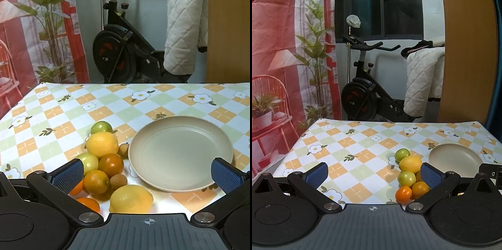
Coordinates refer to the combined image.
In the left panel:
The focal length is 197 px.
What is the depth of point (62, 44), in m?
1.10
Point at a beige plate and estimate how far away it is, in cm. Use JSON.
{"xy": [180, 153], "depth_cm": 37.7}
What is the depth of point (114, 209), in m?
0.26
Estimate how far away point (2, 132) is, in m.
0.48
